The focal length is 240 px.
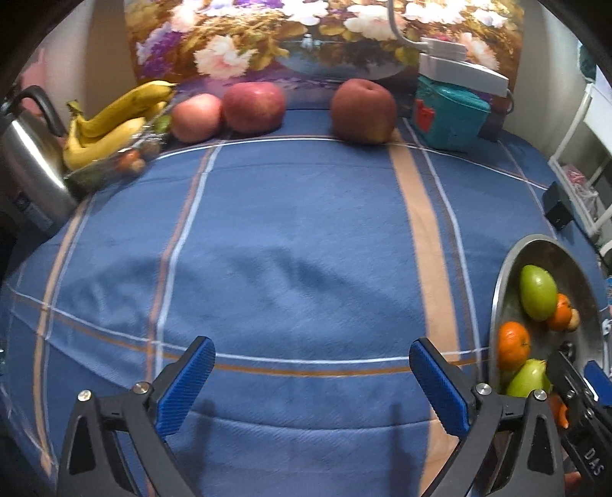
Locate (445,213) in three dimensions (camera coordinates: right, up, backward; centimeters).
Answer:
(12.3, 5.0, -18.4)

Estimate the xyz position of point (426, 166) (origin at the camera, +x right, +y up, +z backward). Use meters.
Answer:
(0.126, 0.111, -0.214)

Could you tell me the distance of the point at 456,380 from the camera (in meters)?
0.07

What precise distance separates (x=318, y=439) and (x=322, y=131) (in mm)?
296

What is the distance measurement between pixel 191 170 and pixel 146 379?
0.21 m

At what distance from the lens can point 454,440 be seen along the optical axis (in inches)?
4.26

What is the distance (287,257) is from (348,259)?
44 millimetres

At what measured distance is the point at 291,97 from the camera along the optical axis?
0.26m

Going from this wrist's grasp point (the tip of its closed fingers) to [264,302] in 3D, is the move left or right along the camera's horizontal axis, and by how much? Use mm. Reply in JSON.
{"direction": "left", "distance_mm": 31}

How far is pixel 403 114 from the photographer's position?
267 millimetres

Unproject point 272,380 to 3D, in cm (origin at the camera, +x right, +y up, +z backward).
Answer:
(-2.4, -7.0, -13.5)

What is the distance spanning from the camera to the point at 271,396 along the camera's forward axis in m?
0.13

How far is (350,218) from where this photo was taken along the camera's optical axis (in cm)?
18.2

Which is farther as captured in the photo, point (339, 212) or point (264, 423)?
point (339, 212)

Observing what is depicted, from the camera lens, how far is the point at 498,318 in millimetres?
115

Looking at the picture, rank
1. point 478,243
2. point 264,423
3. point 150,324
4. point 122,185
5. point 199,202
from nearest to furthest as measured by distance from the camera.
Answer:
point 264,423
point 150,324
point 478,243
point 199,202
point 122,185

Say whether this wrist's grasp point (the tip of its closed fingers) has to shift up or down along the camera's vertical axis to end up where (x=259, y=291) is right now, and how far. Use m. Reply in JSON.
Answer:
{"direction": "up", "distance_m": 0.019}

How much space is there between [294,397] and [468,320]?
136 millimetres

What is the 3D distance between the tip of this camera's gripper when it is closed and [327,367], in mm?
30

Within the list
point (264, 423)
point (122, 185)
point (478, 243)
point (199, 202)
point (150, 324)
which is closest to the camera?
point (264, 423)

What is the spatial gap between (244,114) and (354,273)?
211 mm

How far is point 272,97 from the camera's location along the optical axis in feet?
0.69

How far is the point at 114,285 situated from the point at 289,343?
0.17m

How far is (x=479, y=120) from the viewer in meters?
0.18

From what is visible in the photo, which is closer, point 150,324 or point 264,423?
point 264,423

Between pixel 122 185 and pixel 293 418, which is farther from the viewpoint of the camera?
pixel 122 185

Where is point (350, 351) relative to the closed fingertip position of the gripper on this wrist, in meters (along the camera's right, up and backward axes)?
(0.026, -0.017, -0.011)
